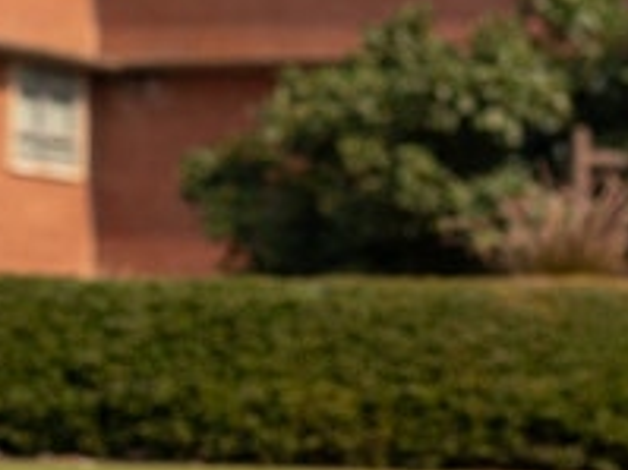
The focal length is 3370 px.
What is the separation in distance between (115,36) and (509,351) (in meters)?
23.9

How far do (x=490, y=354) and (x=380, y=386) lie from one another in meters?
0.77

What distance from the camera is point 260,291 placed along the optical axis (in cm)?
2309

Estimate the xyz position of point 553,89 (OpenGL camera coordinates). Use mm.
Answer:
(2261, 1371, -31739)

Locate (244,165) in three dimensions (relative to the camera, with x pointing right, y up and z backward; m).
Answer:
(-0.70, 0.71, -34.40)

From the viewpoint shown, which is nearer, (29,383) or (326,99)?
(29,383)

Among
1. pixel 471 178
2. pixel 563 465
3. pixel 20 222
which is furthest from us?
pixel 20 222

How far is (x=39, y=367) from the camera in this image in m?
22.9

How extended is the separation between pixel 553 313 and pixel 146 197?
77.7ft

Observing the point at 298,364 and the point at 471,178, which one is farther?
the point at 471,178

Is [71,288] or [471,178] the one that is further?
[471,178]

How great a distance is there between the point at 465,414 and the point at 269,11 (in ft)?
76.4

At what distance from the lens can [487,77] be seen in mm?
31686

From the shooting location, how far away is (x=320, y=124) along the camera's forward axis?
32589 millimetres

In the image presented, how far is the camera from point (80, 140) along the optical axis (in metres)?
46.0

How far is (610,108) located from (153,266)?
1400 centimetres

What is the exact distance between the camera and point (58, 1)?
45.0m

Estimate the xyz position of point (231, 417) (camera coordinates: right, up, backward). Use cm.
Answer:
(-55, -123, -2269)

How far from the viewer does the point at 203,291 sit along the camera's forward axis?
75.7 ft

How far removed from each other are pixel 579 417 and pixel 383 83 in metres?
10.6

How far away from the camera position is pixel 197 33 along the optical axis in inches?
1786

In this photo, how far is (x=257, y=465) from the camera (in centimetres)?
2274

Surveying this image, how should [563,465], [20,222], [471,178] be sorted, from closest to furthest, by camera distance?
1. [563,465]
2. [471,178]
3. [20,222]
